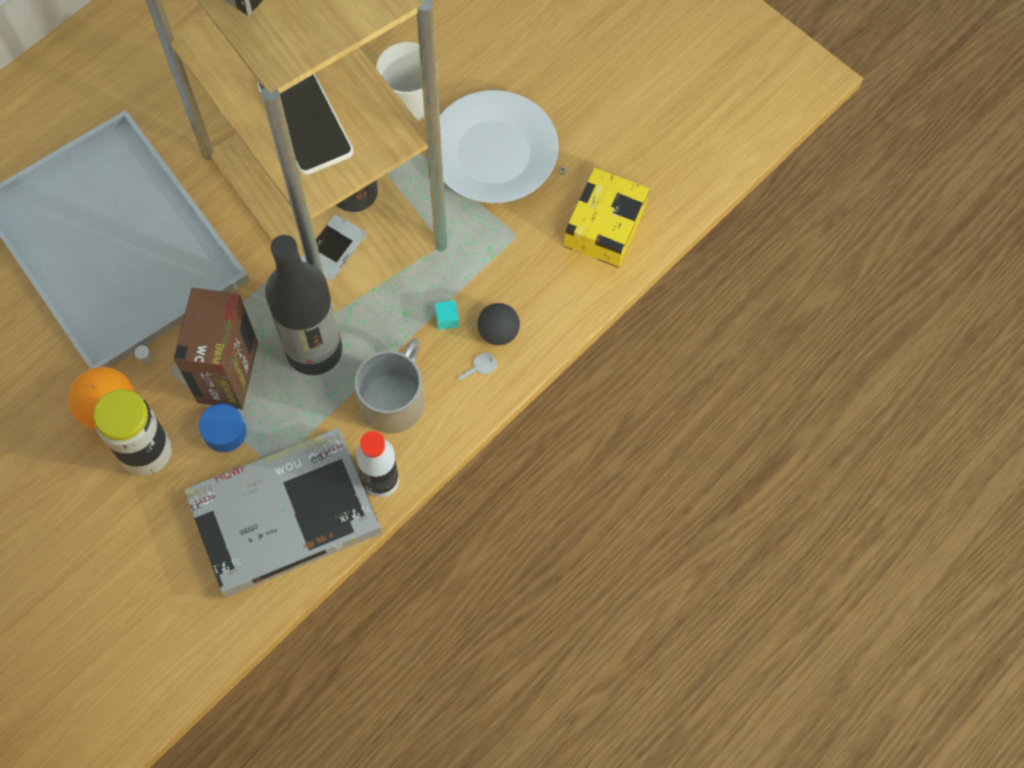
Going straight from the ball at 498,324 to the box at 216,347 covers 1.2 feet.
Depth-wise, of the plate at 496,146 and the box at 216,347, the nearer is the box.
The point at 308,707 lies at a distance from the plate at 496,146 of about 3.8 feet.
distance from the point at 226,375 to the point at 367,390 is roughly 0.7 feet
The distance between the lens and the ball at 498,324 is 6.1 feet.
